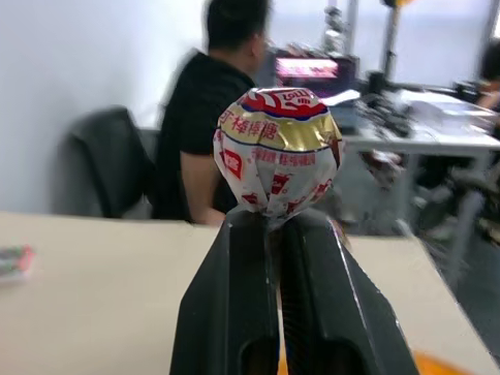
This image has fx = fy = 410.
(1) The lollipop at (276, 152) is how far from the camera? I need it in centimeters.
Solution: About 7.8 centimeters.
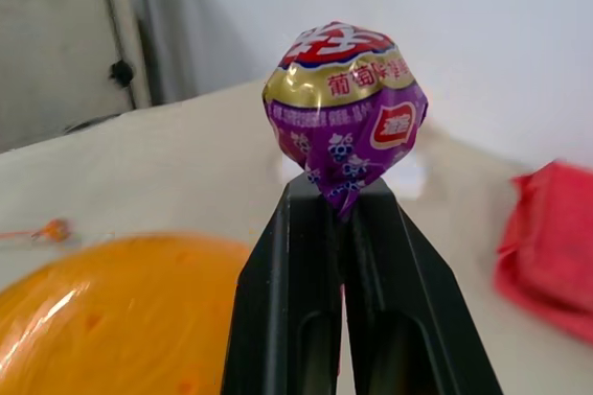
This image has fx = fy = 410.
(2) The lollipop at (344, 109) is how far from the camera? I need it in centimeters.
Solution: About 7.0 centimeters.
